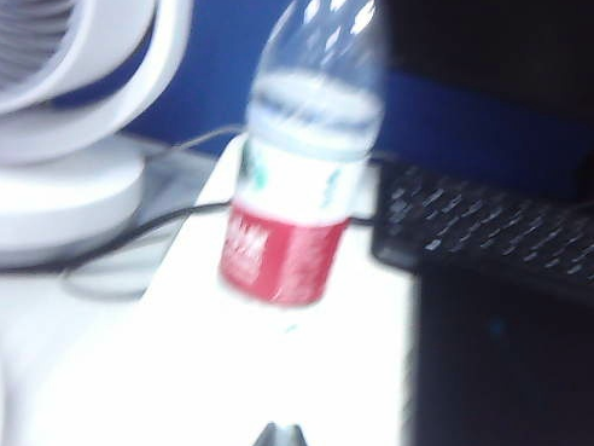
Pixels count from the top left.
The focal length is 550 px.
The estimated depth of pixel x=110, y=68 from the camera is 0.393 m.
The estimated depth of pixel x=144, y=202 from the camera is 0.512 m.
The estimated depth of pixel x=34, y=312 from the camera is 0.360 m.
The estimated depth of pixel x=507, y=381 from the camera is 0.292 m.
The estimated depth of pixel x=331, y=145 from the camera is 0.239 m.
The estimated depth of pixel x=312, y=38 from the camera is 0.230 m.
